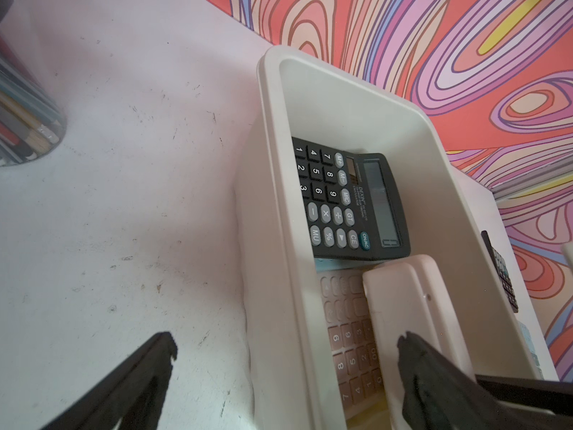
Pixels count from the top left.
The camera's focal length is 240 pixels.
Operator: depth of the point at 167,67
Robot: 11.5 inches
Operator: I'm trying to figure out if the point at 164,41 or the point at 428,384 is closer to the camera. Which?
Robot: the point at 428,384
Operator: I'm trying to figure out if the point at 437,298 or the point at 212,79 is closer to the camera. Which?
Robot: the point at 437,298
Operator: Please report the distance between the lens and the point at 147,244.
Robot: 8.5 inches
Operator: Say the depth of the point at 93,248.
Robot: 7.7 inches
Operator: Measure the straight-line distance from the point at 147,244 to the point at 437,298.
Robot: 9.3 inches
